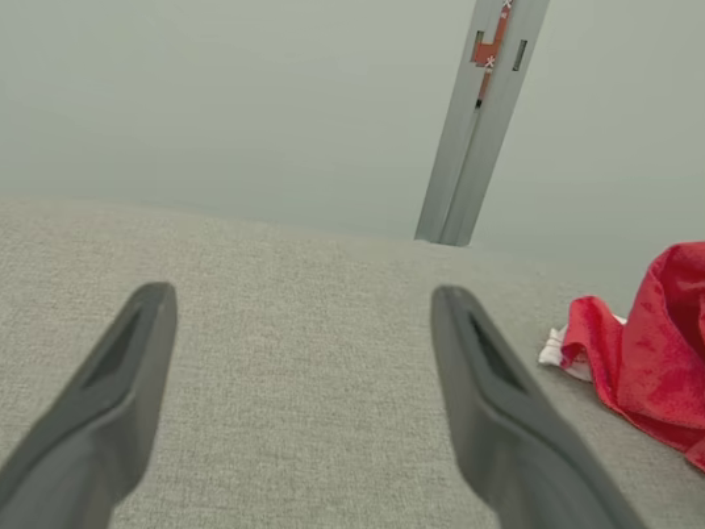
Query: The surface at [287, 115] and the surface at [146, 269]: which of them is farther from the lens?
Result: surface at [287, 115]
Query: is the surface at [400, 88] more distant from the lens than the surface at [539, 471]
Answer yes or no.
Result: Yes
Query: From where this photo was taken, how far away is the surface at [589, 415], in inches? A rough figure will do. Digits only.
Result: 14
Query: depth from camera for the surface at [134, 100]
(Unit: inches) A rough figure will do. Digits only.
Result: 29
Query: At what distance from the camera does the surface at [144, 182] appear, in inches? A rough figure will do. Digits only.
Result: 31
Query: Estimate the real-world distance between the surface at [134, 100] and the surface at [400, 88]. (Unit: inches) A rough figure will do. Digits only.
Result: 12
